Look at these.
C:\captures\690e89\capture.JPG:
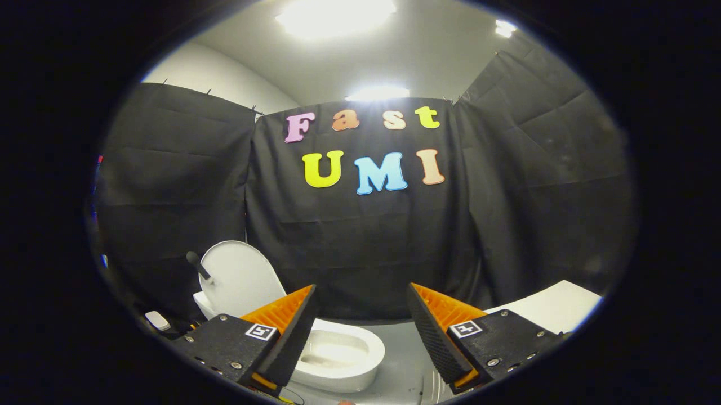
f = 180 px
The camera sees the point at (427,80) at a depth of 216 cm.
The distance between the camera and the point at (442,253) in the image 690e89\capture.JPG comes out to 116 cm.
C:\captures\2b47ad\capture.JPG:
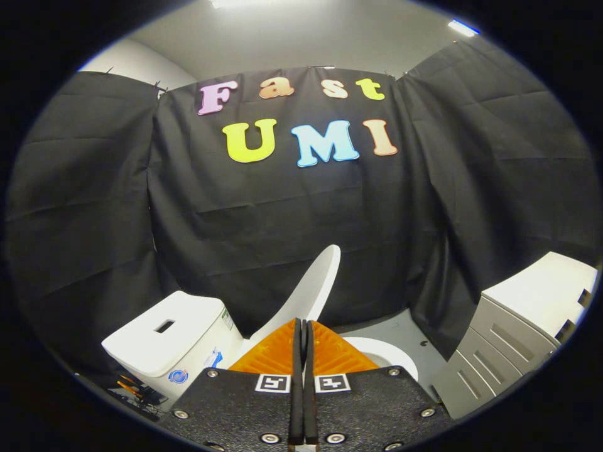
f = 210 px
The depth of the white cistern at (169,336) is 31 cm.
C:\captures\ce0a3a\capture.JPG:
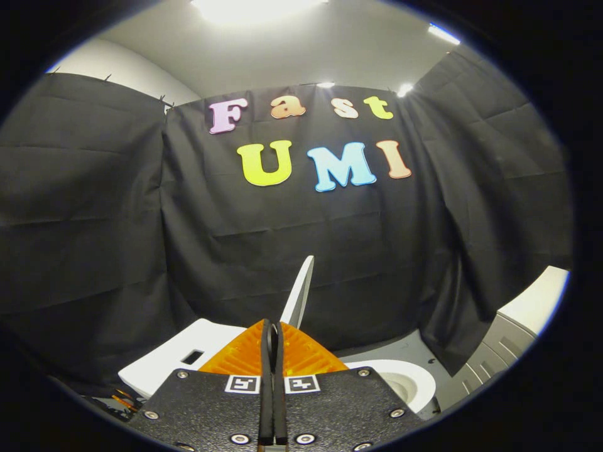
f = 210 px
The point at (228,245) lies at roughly 106 cm from the camera.
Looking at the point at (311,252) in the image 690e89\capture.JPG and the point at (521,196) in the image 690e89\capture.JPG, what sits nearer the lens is the point at (521,196) in the image 690e89\capture.JPG.
